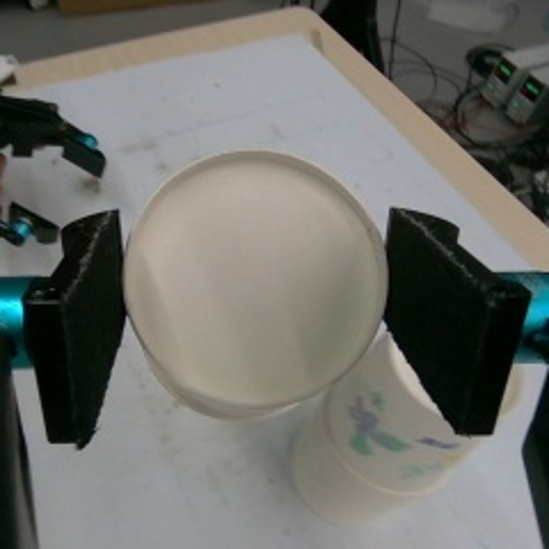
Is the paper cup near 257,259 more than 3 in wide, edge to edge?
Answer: No
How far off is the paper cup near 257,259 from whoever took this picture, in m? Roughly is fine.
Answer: About 0.11 m
